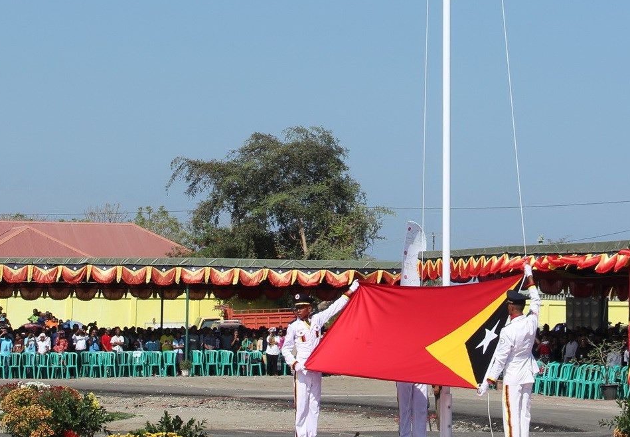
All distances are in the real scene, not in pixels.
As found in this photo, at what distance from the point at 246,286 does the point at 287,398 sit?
36.9ft

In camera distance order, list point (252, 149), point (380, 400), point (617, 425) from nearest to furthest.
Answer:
point (617, 425) → point (380, 400) → point (252, 149)

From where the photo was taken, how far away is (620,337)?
99.3 feet

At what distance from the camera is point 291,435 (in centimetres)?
1833

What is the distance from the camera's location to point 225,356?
1442 inches

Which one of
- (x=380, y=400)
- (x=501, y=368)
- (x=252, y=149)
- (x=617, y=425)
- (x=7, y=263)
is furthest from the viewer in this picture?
(x=252, y=149)

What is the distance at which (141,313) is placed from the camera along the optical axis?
55726mm

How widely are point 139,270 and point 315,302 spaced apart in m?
5.22

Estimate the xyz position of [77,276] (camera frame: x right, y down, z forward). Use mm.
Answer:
(-6828, 1669, 35687)

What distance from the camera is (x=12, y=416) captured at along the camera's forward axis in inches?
571

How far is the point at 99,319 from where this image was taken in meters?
54.3

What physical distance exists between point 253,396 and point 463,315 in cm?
1445

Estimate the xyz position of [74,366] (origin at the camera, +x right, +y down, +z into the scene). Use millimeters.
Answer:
(-6705, 4129, 34559)

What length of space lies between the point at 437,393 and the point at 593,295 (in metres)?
20.9

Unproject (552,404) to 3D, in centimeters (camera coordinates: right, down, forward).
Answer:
(499, 391, 2600)

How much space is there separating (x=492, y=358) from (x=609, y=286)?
80.7 ft

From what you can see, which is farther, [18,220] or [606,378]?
[18,220]

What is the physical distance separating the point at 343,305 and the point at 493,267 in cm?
1642

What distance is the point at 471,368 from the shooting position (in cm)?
1330

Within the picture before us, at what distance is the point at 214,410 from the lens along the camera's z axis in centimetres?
2384

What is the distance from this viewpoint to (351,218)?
6061cm

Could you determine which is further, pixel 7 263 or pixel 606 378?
pixel 7 263

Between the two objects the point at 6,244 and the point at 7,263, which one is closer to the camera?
the point at 7,263
